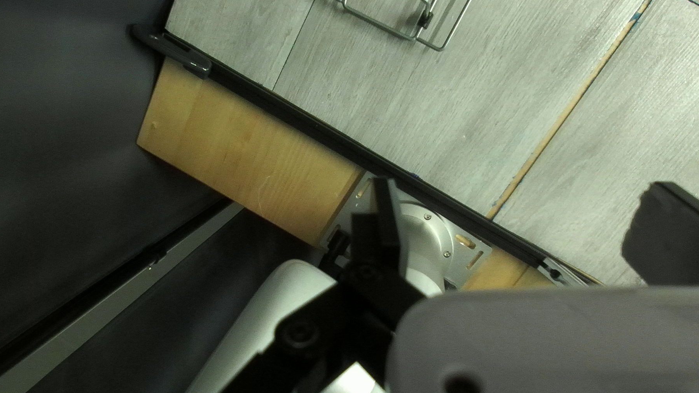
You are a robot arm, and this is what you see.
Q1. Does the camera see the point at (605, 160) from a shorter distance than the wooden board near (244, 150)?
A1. yes

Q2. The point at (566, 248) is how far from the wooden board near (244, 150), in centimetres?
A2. The distance of the wooden board near (244, 150) from the point at (566, 248) is about 42.2 centimetres.

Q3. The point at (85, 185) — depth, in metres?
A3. The camera sees the point at (85, 185) at a depth of 0.503 metres.

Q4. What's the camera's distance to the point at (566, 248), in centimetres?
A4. The estimated depth of the point at (566, 248) from the camera is 51.4 centimetres.

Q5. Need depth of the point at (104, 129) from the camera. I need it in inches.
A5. Seen from the camera, the point at (104, 129) lies at a depth of 19.8 inches.

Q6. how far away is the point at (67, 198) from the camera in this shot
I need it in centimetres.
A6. The depth of the point at (67, 198) is 48.2 centimetres.

